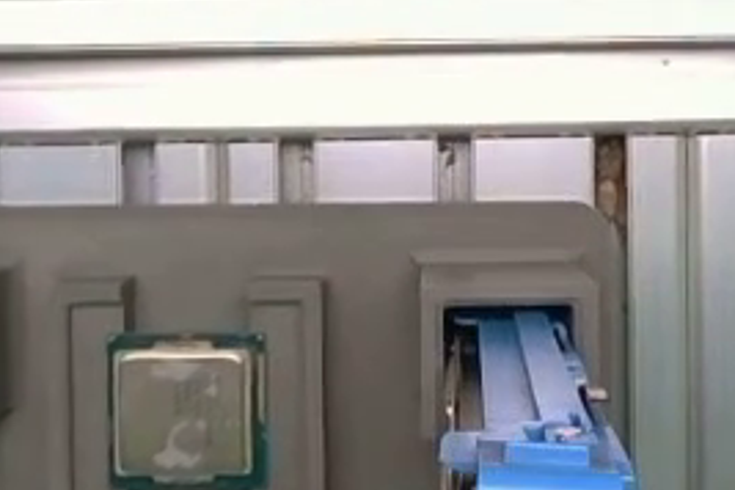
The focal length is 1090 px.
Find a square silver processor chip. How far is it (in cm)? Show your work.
Location: (185, 403)
Endpoints: (185, 339), (185, 485)
Span in pixels = 485 - 339 = 146 px
Real span ≈ 3.5 cm
Depth = focal length * real span / span in pixels = 1090 * 3.5 / 146 = 26.1 cm
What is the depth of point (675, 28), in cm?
27.7
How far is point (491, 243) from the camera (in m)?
0.270
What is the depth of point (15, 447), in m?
0.267
